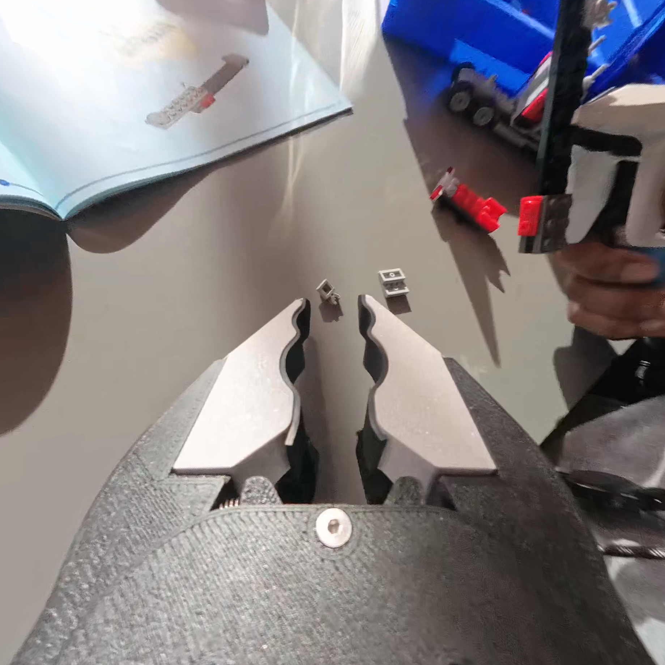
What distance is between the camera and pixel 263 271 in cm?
15.8

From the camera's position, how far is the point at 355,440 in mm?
151

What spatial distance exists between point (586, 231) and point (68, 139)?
277mm

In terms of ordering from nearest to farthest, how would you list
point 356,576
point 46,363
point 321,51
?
point 356,576, point 46,363, point 321,51

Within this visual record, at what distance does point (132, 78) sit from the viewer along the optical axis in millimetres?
159

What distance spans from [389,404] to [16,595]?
14.2 cm

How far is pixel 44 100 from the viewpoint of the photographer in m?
0.139

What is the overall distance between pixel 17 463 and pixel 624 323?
311mm

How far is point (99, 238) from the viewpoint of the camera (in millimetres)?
136

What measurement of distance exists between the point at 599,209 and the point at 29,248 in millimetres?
289

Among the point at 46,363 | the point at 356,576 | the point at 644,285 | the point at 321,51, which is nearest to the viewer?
the point at 356,576

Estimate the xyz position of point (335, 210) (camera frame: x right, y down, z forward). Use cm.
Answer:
(0.2, -7.8, 18.5)

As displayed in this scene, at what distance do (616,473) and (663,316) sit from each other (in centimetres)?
9.4

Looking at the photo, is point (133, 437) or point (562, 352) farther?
point (562, 352)

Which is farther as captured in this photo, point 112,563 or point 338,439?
point 338,439

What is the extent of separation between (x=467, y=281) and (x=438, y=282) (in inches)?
0.99

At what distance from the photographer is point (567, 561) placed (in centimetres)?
5.0

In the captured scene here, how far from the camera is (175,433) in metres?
0.071

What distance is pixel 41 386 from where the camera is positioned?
0.115 meters

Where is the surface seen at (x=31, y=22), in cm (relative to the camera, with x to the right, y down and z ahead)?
(-15.3, -15.7, 14.7)

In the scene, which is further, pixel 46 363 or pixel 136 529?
pixel 46 363

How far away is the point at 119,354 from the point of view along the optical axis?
12.7 centimetres

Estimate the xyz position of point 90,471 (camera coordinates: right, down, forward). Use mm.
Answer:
(-94, 54, 114)
